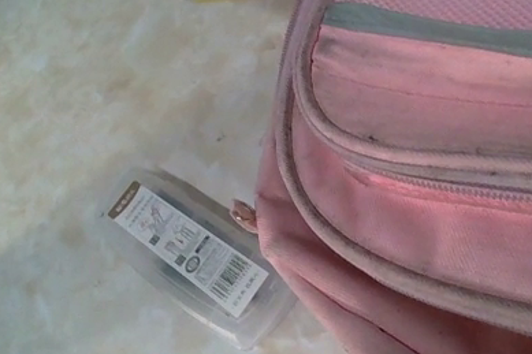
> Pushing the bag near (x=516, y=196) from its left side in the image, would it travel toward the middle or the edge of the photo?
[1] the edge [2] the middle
1
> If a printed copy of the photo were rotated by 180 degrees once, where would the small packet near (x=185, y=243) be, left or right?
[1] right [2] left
1
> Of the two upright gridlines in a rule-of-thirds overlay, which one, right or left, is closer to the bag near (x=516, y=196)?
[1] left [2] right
2
